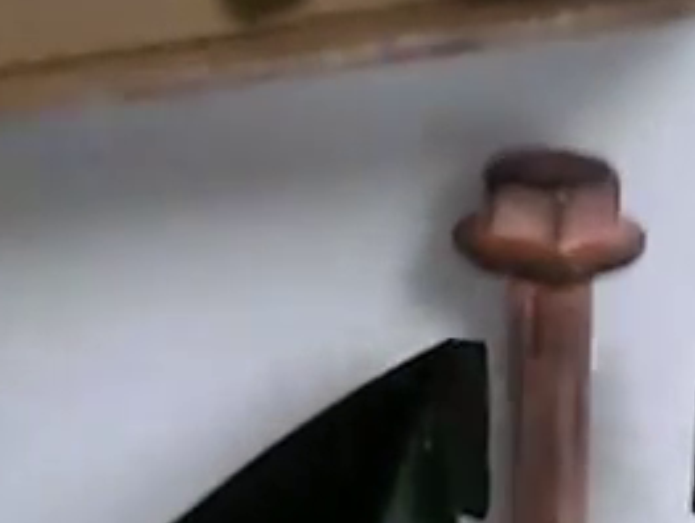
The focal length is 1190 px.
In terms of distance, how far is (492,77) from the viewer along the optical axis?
139 mm

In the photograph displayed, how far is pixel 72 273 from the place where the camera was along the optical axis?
0.149 m

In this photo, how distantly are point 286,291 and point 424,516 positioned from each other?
3.8 cm

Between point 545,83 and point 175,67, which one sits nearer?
point 175,67

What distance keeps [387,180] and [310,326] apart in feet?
0.066

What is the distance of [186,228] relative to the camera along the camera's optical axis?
0.481ft

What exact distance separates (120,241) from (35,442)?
0.089 ft

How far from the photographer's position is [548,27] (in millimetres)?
86

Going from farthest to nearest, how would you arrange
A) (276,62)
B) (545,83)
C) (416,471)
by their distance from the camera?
(545,83) > (416,471) > (276,62)

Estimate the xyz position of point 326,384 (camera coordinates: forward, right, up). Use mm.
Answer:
(149, -2, -15)

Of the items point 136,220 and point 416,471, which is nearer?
point 416,471

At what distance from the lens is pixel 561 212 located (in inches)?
5.10

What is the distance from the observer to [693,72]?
13.6cm

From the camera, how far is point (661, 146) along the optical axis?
13.8cm

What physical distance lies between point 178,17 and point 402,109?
2.7 cm

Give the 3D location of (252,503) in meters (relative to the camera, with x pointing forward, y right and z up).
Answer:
(0.109, -0.008, -0.021)

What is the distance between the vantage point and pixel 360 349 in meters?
0.148

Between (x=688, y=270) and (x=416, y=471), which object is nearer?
(x=416, y=471)

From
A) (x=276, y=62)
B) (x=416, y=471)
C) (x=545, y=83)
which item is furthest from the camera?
(x=545, y=83)

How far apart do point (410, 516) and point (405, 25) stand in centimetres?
4.6

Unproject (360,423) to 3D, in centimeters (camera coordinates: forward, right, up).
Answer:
(12.0, 0.1, -1.6)

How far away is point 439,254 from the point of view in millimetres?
144

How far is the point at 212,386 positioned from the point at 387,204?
31 mm
